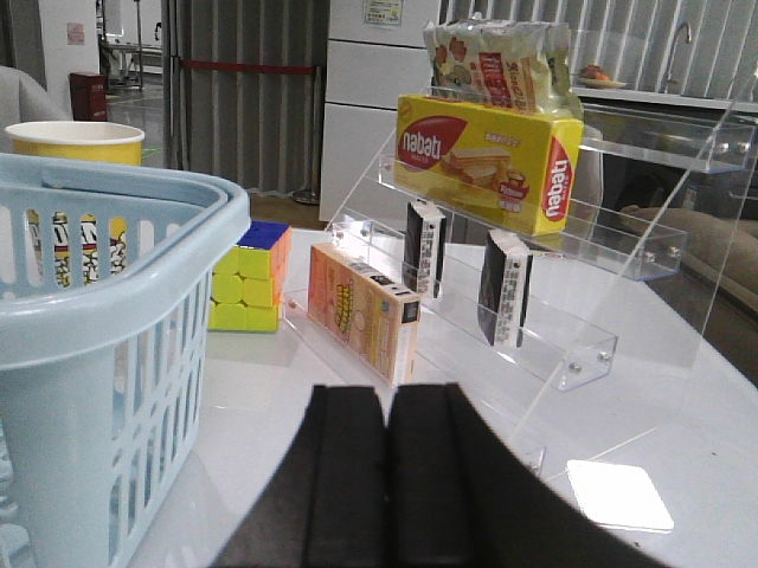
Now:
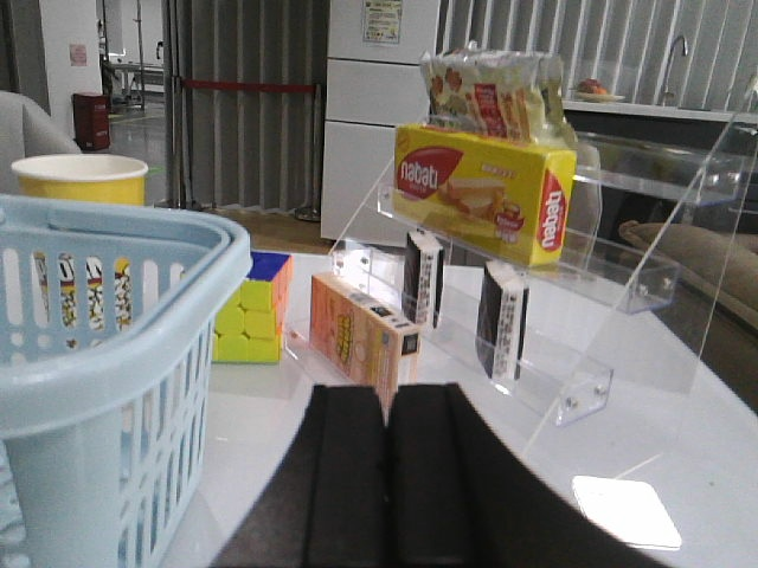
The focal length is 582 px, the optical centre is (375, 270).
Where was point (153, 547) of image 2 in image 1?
[147, 502]
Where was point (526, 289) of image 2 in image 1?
[530, 255]
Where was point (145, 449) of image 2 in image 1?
[139, 399]
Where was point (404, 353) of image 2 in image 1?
[404, 321]
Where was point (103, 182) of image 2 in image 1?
[99, 145]
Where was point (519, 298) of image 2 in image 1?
[523, 265]
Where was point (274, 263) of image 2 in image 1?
[273, 232]
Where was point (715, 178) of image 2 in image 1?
[725, 146]
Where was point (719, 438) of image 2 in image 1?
[719, 412]
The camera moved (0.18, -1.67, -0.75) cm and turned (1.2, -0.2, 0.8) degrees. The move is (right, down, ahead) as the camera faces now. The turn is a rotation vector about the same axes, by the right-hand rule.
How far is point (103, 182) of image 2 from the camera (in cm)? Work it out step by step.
Match in image 1: (99, 145)
Lens distortion: small
With the camera's turn undone = (99, 145) rotated by (-1.2, 0.2, -0.8) degrees = (101, 162)
Disparity in y = 162 - 182 = -20 px
Pixels from centre = 162 - 270 = -108 px
Depth = (focal length · move down - pixels from centre · move ahead) / disparity = (582 · (-1.67) - (-108) · (-0.75)) / (-20) = (-971.94 - 81) / (-20) = -1052.94 / (-20) = 52.6 cm
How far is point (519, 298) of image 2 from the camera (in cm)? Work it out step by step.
Match in image 1: (523, 265)
Lens distortion: small
With the camera's turn undone = (523, 265) rotated by (-1.2, 0.2, -0.8) degrees = (525, 275)
Disparity in y = 275 - 298 = -23 px
Pixels from centre = 275 - 270 = 5 px
Depth = (focal length · move down - pixels from centre · move ahead) / disparity = (582 · (-1.67) - 5 · (-0.75)) / (-23) = (-971.94 - (-3.75)) / (-23) = -968.19 / (-23) = 42.1 cm
